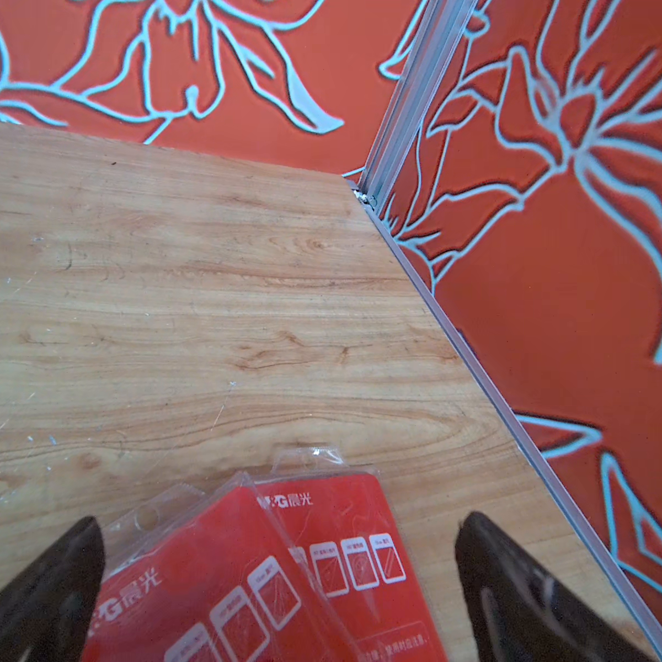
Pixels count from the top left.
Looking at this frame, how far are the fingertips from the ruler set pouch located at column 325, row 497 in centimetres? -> 9.4 cm
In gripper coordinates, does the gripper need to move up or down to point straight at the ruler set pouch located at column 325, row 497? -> down
